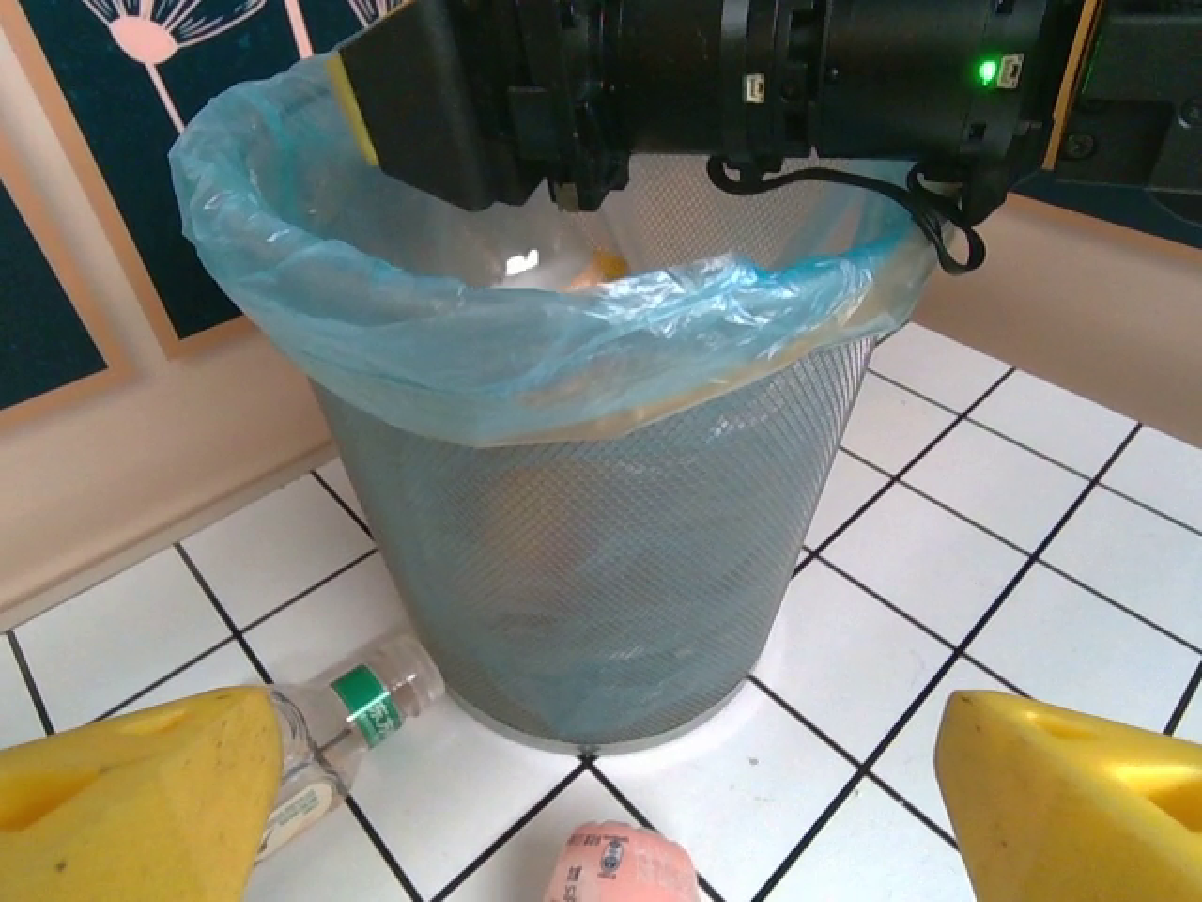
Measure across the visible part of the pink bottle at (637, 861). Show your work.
Actual size ~ 5.4 cm
Edge pixels: (556, 861), (692, 861)
Size in the image = 692 - 556 = 136 px
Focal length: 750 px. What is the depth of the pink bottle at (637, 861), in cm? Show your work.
Distance = focal length * actual size / size in the image = 750 * 5.4 / 136 = 29.8 cm
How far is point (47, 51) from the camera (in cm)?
36.0
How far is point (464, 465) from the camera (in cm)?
23.0
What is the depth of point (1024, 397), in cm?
59.5
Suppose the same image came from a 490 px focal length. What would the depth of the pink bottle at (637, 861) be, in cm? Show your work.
Distance = focal length * actual size / size in the image = 490 * 5.4 / 136 = 19.5 cm
